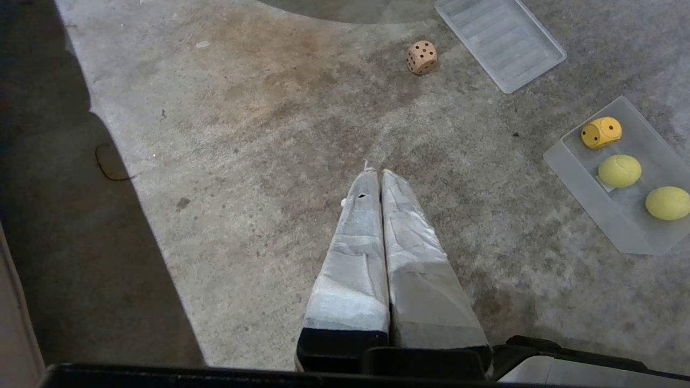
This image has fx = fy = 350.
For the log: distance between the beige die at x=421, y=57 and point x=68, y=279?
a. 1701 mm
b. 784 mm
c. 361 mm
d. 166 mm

b. 784 mm

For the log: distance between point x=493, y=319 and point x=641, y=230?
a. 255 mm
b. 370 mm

b. 370 mm

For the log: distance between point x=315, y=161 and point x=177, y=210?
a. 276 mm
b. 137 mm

a. 276 mm

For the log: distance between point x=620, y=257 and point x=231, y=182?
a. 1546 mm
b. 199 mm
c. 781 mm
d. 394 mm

c. 781 mm

